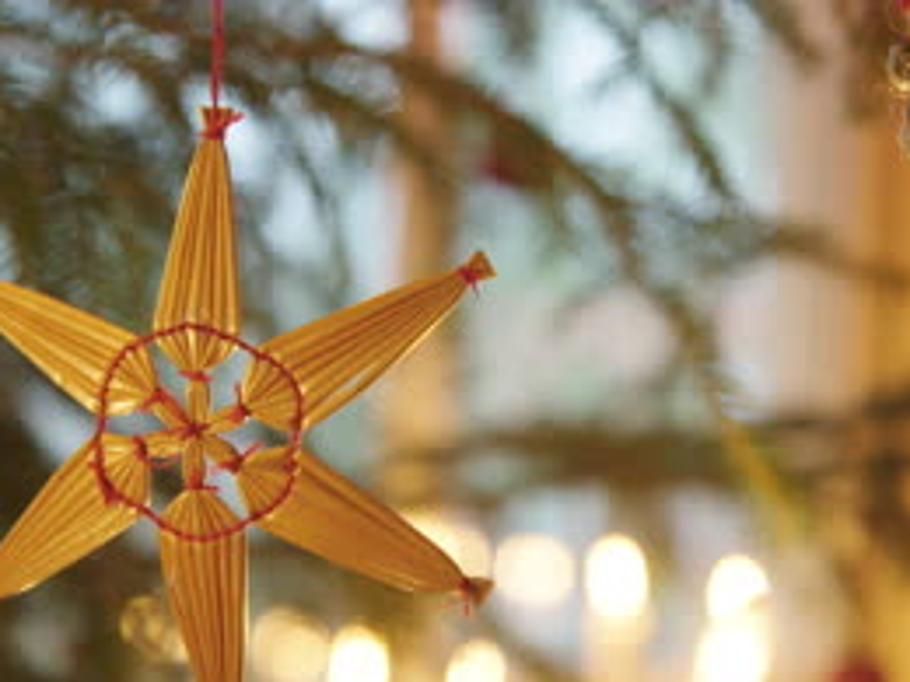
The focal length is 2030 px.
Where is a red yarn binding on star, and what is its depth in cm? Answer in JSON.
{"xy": [194, 428], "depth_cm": 28.4}
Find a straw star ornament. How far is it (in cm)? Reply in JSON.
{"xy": [204, 442], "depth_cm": 28.4}
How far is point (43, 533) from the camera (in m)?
0.281
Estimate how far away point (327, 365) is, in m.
0.279
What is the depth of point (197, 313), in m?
0.278
